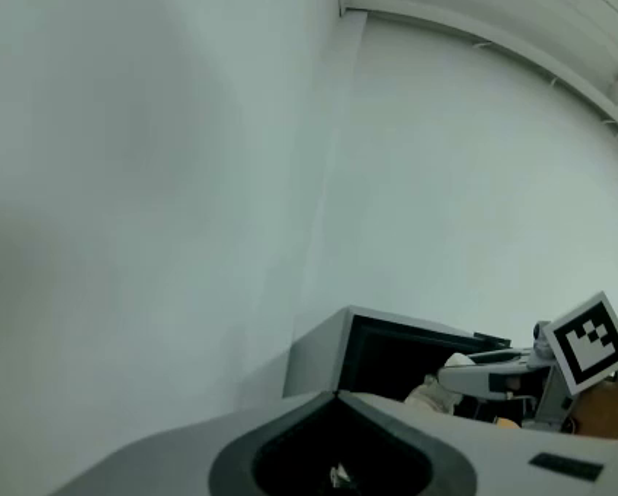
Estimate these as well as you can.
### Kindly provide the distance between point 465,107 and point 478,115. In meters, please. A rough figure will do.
0.08 m or so.

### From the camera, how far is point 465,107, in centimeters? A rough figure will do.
It's roughly 88 cm from the lens.

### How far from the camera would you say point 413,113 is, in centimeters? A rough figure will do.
Roughly 90 cm.

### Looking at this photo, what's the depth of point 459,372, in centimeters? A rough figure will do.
About 17 cm.

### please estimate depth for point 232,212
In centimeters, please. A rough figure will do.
The depth is 56 cm.

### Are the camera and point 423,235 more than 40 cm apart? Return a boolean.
True

